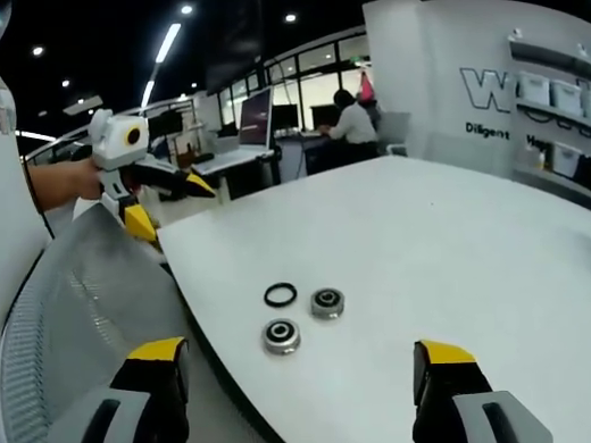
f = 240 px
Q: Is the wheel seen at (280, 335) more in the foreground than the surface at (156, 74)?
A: Yes
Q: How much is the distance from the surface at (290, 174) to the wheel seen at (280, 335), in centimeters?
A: ~226.5 cm
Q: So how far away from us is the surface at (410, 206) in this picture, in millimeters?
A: ~568 mm
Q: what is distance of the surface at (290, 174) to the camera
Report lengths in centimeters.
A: ~242.1 cm
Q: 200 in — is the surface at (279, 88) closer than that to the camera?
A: Yes
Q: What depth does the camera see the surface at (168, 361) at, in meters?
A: ~0.107 m
